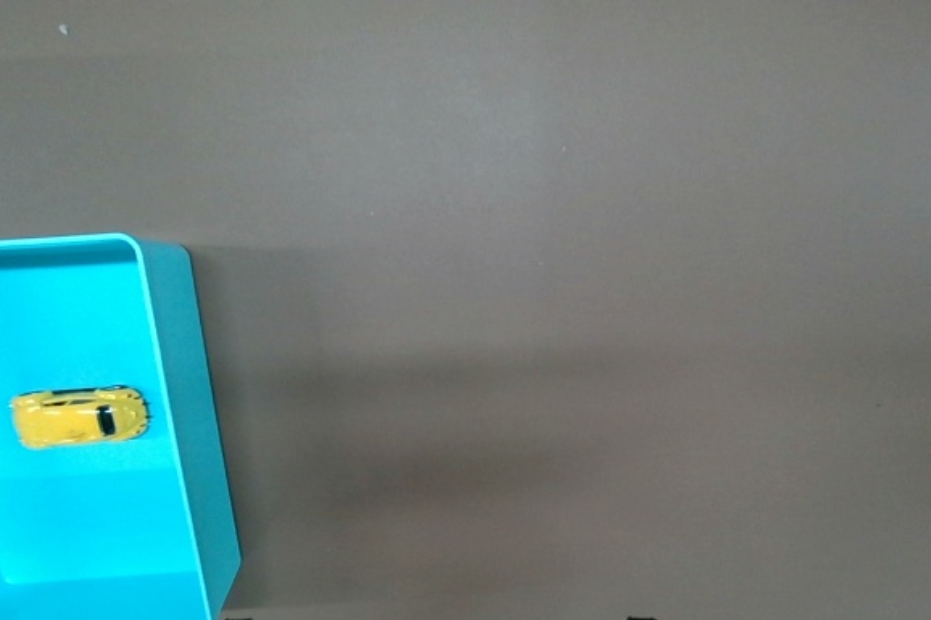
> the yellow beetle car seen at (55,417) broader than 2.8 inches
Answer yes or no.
no
